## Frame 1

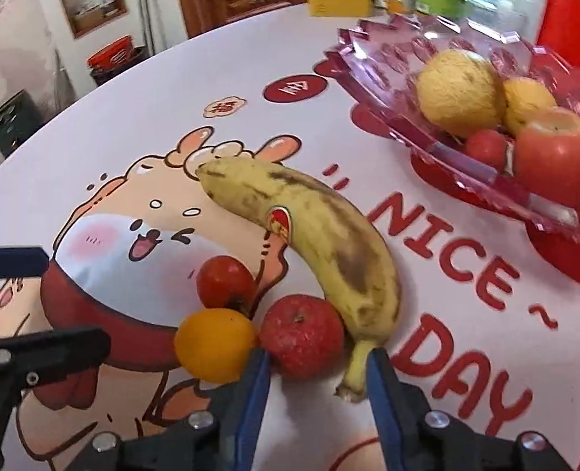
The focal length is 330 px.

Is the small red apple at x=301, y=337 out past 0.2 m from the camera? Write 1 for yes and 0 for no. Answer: 0
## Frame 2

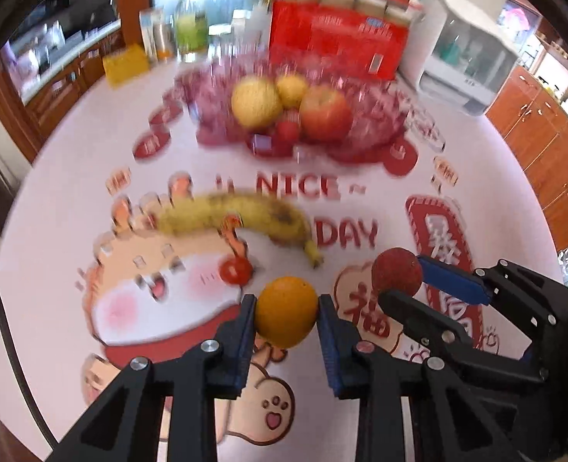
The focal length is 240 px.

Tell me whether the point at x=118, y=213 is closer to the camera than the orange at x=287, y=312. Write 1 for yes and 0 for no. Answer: 0
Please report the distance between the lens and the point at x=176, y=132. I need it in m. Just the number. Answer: 0.277
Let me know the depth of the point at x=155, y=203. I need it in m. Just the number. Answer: 0.224
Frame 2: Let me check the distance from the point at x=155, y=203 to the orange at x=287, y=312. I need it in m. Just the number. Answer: 0.195
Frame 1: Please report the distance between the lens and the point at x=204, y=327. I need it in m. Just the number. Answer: 0.120
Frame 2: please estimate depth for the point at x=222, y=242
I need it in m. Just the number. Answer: 0.212
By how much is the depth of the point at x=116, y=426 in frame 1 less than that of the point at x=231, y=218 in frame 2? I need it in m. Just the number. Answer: 0.075
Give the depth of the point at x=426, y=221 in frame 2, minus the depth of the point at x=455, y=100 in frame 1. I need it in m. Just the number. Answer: 0.073
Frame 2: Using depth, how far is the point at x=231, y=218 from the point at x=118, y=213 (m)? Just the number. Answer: 0.139
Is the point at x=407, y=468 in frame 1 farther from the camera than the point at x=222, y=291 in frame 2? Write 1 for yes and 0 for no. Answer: 0
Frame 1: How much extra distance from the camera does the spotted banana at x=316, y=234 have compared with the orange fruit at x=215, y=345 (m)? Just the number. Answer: 0.022
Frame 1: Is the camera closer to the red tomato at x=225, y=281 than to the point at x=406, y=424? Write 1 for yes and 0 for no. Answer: 0
